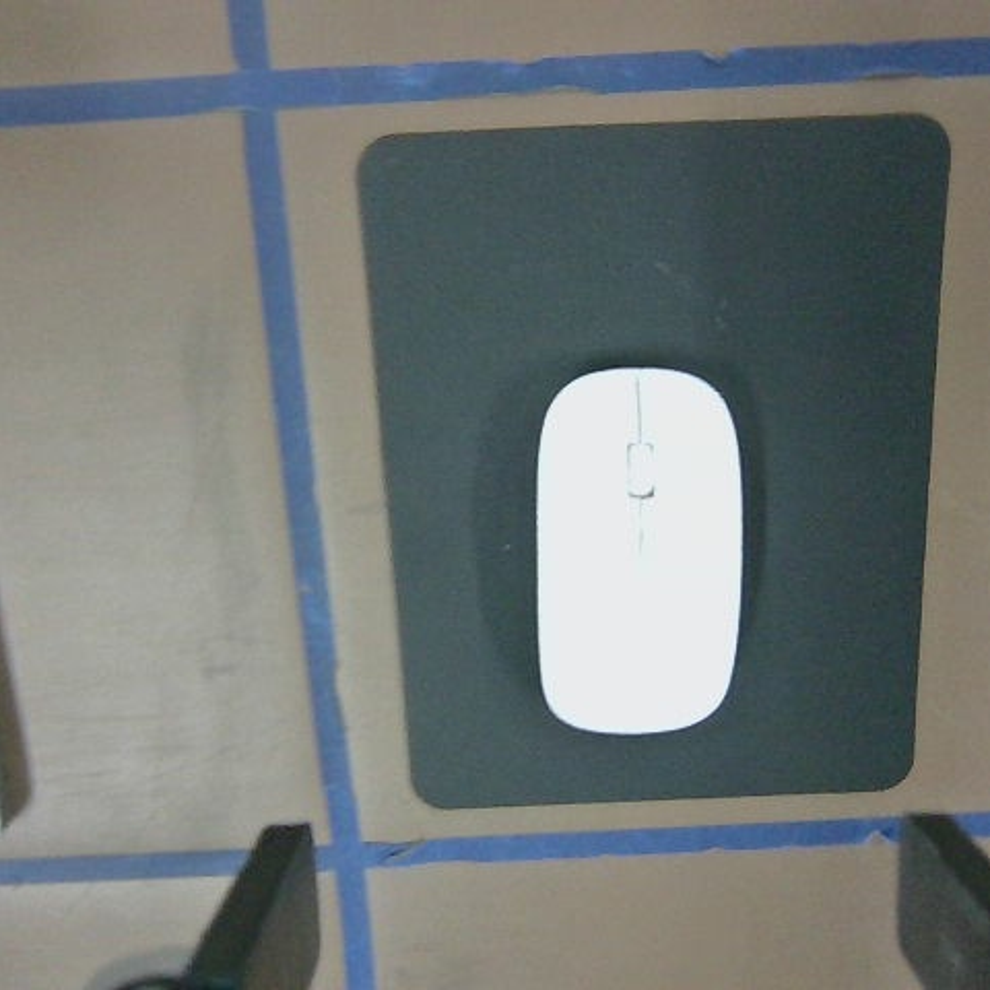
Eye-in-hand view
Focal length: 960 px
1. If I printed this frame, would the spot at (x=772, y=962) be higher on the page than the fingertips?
no
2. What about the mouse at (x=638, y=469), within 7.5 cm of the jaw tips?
no
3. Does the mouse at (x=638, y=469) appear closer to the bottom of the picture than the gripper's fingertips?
no
